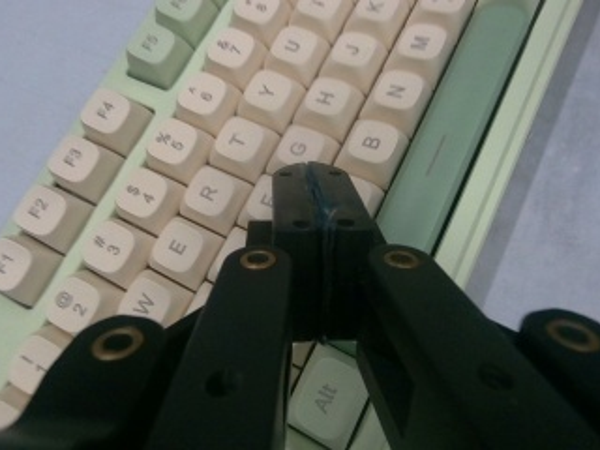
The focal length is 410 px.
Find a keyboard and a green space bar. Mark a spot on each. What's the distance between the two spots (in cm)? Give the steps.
Keyboard: pixel (385, 89), depth ≈ 12.4 cm
Green space bar: pixel (419, 201), depth ≈ 11.1 cm
Offset in the image plane ≈ 3.6 cm
Depth offset = 12.4 - 11.1 = 1.3 cm
Distance = √(offset in the image plane² + depth offset²) = √(3.6² + 1.3²) = 3.8 cm
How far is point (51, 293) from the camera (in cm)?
12.5
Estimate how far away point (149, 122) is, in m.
0.140
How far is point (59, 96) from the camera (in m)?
0.195
